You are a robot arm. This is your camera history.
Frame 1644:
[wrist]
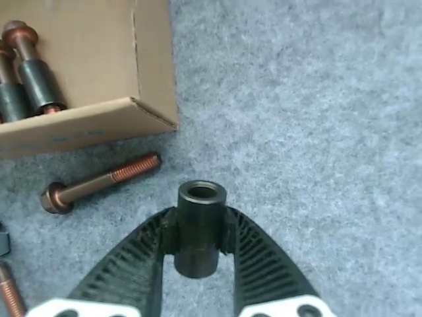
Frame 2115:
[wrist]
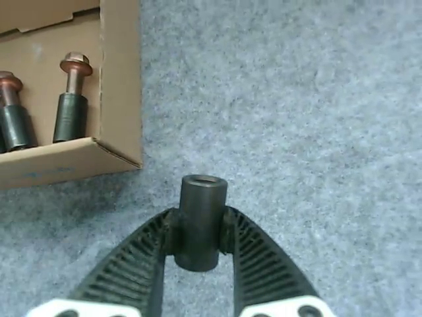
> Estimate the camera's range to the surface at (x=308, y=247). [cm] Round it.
16 cm
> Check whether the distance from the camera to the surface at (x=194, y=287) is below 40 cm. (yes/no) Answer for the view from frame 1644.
yes
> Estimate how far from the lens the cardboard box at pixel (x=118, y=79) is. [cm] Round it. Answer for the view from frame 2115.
18 cm
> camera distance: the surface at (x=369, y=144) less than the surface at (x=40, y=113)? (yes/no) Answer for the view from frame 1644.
yes
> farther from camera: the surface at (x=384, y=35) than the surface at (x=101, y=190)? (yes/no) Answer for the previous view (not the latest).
no
